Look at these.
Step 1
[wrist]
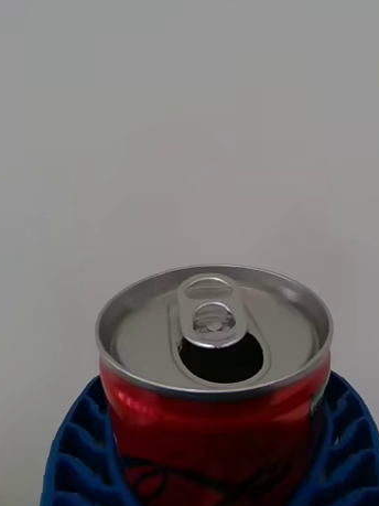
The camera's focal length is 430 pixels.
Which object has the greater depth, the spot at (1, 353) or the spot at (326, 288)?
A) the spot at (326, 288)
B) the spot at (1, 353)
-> B
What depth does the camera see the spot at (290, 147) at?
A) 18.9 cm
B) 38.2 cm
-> A
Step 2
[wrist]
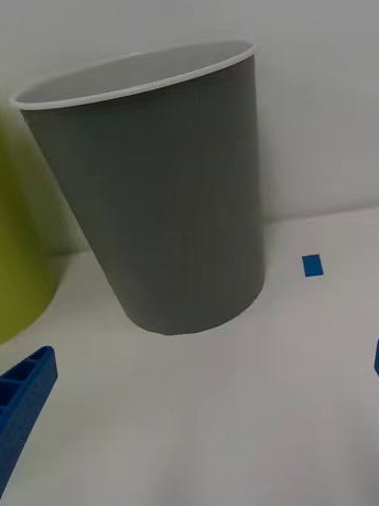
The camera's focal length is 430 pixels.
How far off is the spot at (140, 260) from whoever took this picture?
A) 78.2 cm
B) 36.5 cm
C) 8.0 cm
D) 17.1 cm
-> B
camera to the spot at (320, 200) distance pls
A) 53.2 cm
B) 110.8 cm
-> A
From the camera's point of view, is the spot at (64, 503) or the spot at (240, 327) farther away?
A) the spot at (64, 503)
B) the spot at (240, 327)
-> B
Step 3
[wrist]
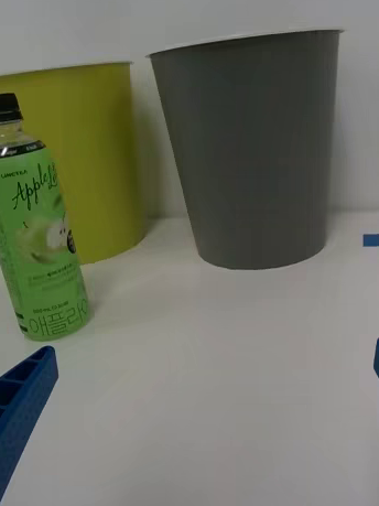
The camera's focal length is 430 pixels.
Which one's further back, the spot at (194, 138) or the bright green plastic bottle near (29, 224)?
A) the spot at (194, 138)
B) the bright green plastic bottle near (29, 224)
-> A
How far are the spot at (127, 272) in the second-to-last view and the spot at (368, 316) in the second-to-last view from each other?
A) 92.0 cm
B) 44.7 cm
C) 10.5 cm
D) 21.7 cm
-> D
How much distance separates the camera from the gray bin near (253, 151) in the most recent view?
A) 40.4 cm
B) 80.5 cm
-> A
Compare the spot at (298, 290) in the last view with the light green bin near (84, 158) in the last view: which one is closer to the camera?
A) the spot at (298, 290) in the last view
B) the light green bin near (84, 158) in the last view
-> A
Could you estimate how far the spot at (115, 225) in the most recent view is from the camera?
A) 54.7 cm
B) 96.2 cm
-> A
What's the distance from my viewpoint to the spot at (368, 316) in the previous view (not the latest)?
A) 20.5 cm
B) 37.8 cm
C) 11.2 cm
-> B
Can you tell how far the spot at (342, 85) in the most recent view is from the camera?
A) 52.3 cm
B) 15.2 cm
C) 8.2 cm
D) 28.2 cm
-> A
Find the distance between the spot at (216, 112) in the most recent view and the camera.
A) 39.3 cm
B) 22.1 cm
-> A
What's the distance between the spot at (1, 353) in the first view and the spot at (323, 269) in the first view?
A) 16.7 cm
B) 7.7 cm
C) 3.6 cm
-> A
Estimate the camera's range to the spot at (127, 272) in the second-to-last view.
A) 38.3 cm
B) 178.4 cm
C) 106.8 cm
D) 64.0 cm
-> A
